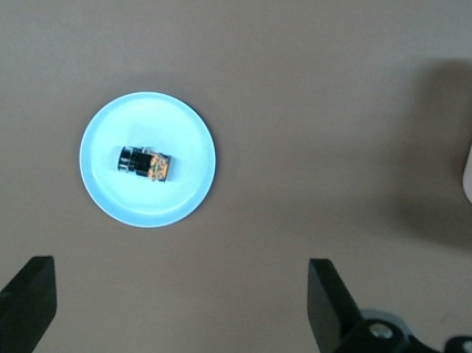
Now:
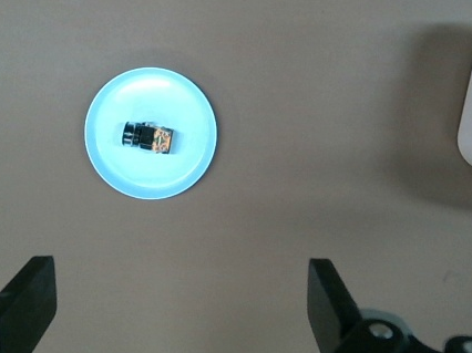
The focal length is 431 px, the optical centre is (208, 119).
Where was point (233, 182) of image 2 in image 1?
[230, 212]
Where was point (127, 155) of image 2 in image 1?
[123, 181]
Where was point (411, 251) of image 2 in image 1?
[410, 291]
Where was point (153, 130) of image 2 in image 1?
[150, 156]
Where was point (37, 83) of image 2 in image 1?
[33, 102]
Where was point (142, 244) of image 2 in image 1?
[134, 271]
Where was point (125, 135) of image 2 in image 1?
[121, 161]
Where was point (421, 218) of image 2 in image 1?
[422, 258]
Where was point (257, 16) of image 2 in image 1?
[262, 43]
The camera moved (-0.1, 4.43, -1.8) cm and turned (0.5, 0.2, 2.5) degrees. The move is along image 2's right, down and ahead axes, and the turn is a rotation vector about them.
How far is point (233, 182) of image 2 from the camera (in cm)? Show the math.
Match in image 1: (230, 212)
Lens distortion: small
Without the rotation = (230, 212) rotated by (-0.5, -0.2, -2.5) degrees = (233, 215)
Shift in y = 215 - 182 = 33 px
Pixels from centre = 215 - 119 = 96 px
Depth = (focal length × move down - pixels from centre × move ahead) / shift = (431 × 4.43 - 96 × (-1.8)) / 33 = (1909.33 - (-172.8)) / 33 = 2082.13 / 33 = 63.1 cm
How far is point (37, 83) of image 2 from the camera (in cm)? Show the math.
Match in image 1: (33, 102)
Lens distortion: small
Without the rotation = (33, 102) rotated by (-0.5, -0.2, -2.5) degrees = (31, 113)
Shift in y = 113 - 83 = 30 px
Pixels from centre = 113 - 119 = -6 px
Depth = (focal length × move down - pixels from centre × move ahead) / shift = (431 × 4.43 - (-6) × (-1.8)) / 30 = (1909.33 - 10.8) / 30 = 1898.53 / 30 = 63.3 cm
